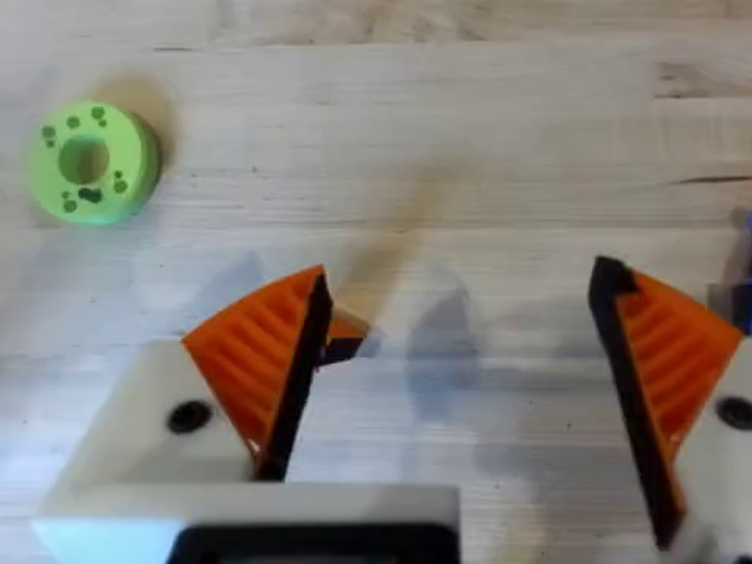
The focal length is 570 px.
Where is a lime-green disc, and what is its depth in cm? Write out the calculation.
Position in the image: (94, 154)
Opposite edges: (94, 102), (94, 223)
Span in the image = 223 - 102 = 121 px
Actual span ≈ 8.6 cm
Distance = focal length × actual span / span in the image = 570 × 8.6 / 121 = 40.5 cm
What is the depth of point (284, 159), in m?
0.425
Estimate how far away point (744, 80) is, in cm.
41.2
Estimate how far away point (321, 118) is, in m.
0.428
